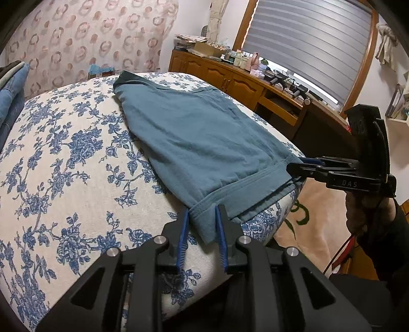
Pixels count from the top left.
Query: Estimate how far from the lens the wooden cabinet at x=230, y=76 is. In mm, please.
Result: Around 1277 mm.
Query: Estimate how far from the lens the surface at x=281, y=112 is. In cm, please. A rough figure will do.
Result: Around 106 cm.
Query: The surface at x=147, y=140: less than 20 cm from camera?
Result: yes
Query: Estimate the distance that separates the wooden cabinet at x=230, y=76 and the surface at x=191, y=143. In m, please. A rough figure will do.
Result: That's roughly 1.42 m.
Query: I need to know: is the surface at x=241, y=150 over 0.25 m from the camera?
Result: no
